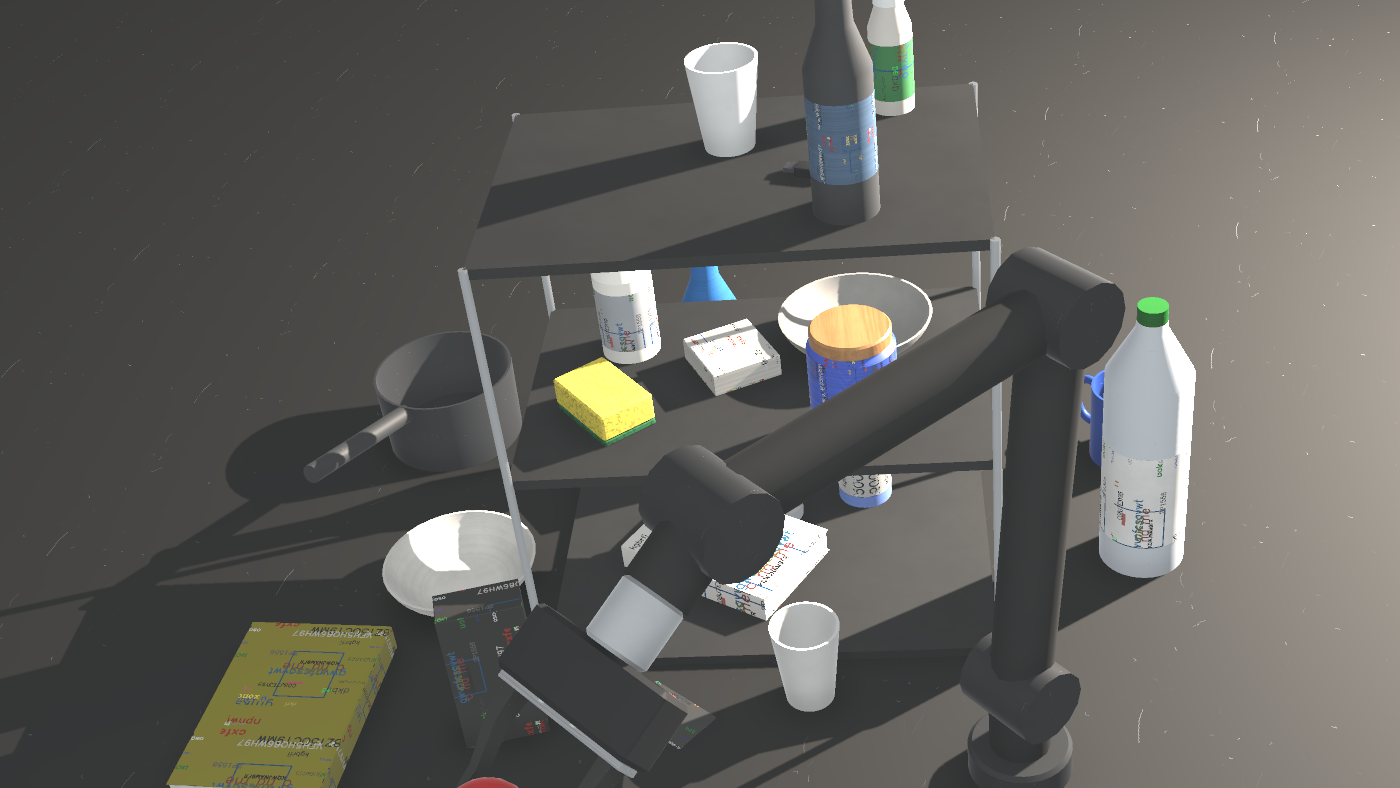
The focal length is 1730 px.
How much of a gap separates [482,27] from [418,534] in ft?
5.052

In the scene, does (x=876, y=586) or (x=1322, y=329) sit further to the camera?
(x=1322, y=329)

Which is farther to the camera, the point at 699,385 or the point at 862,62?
the point at 699,385

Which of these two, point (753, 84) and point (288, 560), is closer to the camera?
point (753, 84)

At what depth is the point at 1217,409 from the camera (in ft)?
6.711

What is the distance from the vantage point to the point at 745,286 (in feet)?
7.827

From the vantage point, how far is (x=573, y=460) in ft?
5.514

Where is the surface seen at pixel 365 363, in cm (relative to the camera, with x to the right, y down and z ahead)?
(-44.9, -4.1, 232.8)

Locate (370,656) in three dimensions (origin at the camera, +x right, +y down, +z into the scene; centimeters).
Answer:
(-34.3, 27.3, 180.6)

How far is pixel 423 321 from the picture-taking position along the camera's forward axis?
2.400 m

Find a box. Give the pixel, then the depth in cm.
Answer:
(477, 650), 165.5 cm

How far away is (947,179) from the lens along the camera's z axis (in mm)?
1570

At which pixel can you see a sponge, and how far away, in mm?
(604, 401), 1695 mm

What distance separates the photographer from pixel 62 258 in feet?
8.748

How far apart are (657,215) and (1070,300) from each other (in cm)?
42.1

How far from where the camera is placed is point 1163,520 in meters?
1.779

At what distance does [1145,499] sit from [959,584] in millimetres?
213

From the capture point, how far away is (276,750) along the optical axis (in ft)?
5.604

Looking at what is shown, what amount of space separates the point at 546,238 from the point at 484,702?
0.466 meters
